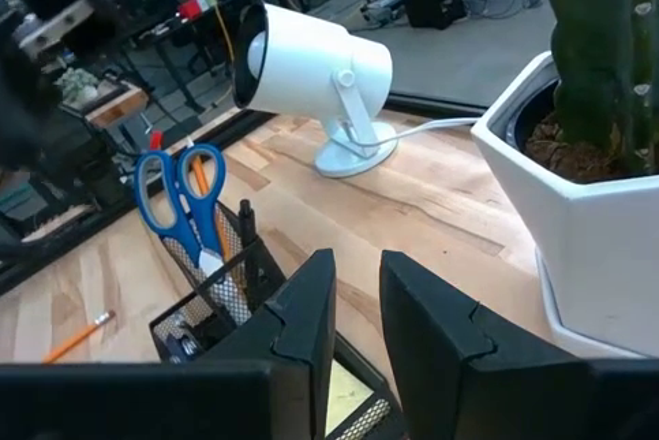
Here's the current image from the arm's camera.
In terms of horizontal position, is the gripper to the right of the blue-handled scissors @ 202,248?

Yes

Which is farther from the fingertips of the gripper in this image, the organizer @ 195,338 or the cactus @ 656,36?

organizer

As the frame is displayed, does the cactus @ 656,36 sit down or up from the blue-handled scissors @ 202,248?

up

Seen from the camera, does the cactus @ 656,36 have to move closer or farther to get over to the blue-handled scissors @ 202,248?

farther

